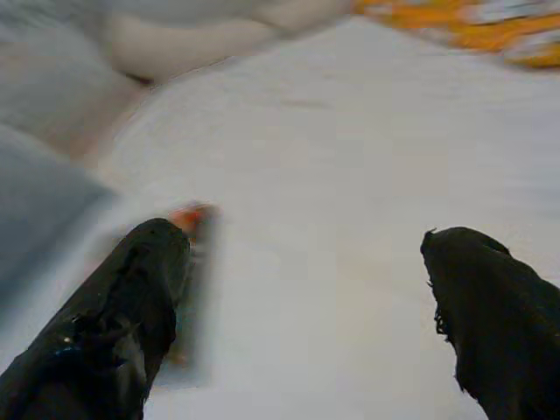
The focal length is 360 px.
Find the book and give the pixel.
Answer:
(189,263)

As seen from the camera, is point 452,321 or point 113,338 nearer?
point 113,338

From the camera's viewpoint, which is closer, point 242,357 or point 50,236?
point 242,357

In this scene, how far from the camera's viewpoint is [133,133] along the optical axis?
0.85 metres

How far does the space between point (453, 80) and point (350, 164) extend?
0.24m

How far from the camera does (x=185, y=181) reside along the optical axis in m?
0.55

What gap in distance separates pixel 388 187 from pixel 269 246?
144 millimetres

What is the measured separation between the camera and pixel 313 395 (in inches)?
9.72

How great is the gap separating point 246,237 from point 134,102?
707 mm

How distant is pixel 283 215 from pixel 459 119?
25.8 cm

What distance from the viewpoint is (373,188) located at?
0.39m

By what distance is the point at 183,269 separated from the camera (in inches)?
3.78

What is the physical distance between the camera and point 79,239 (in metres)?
0.46

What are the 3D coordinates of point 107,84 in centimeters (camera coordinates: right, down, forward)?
(-43.6, -30.5, 87.0)

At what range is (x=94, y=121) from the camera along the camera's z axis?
80.8 centimetres

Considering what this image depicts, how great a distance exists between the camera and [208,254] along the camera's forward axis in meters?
0.38

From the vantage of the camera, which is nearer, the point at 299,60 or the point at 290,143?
the point at 290,143

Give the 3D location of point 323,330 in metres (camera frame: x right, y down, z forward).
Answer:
(0.032, 0.097, 0.279)
